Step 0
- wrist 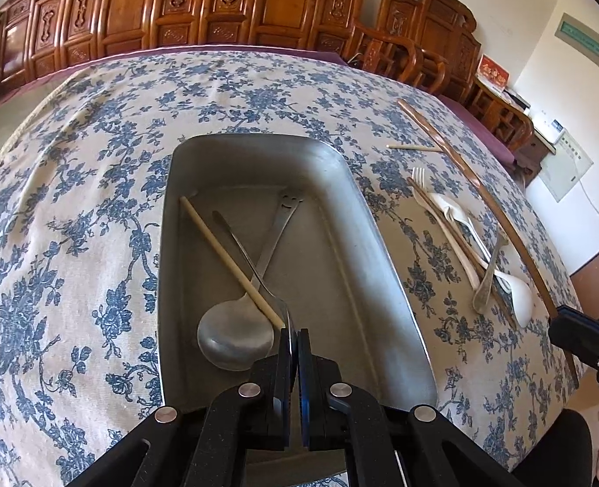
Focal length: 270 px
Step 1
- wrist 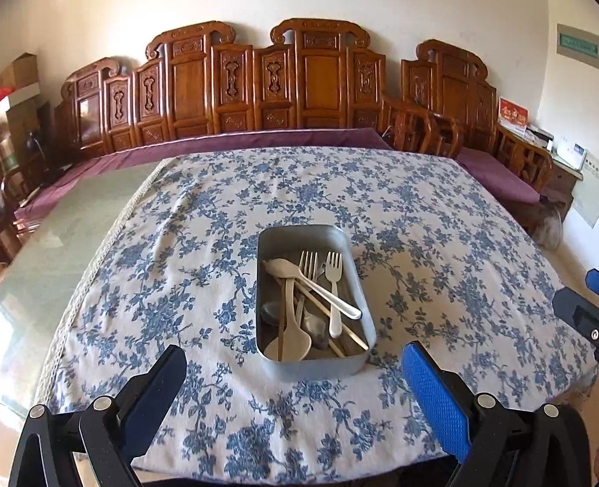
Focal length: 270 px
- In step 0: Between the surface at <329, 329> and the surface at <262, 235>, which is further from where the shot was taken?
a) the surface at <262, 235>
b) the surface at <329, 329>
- a
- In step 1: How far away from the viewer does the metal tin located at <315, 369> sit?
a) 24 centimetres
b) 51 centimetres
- a
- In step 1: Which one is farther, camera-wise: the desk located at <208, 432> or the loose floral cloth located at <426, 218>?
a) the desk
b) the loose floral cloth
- b
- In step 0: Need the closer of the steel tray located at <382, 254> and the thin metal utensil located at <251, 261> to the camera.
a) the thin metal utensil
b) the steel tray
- b
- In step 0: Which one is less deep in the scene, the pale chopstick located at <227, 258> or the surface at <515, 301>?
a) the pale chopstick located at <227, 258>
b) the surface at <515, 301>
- a
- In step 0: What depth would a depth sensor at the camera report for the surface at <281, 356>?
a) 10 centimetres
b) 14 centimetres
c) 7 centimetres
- a
